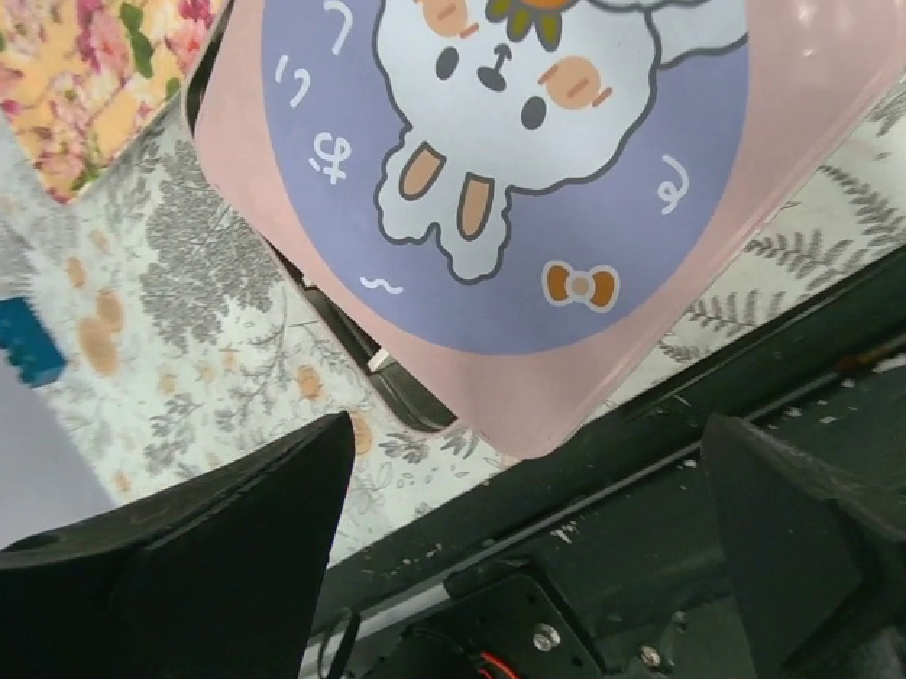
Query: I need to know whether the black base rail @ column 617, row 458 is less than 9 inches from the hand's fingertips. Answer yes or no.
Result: Yes
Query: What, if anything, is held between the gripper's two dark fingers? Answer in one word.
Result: Nothing
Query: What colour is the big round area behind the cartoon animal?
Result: The round area is a bluish purple.
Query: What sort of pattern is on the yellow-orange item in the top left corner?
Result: Pink flowers with green leaves
